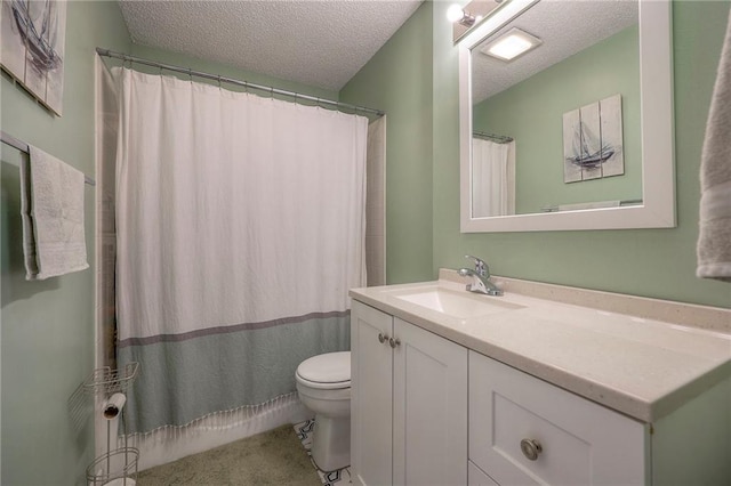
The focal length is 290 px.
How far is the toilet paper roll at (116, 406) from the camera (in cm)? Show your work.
Opposite edges: (122, 392), (106, 419)
True size ≈ 12.0 cm
Apparent size = √((122 - 106)² + (419 - 392)²) = 31 px
Distance = focal length · true size / apparent size = 290 · 12.0 / 31 = 112.3 cm
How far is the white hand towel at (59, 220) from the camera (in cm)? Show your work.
Opposite edges: (39, 148), (45, 279)
True size ≈ 35.4 cm
Apparent size = √((45 - 39)² + (279 - 148)²) = 131 px
Distance = focal length · true size / apparent size = 290 · 35.4 / 131 = 78.4 cm
